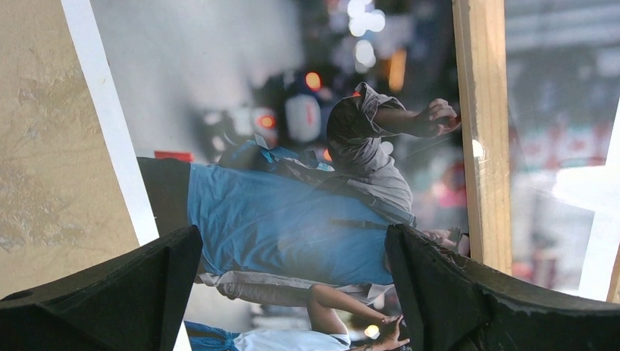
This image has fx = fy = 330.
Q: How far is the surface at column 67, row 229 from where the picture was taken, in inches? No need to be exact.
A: approx. 9 inches
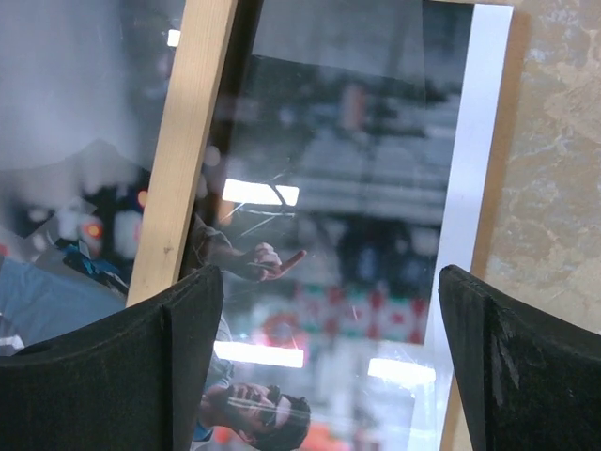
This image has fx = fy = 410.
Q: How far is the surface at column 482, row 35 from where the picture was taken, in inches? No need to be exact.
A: approx. 7 inches
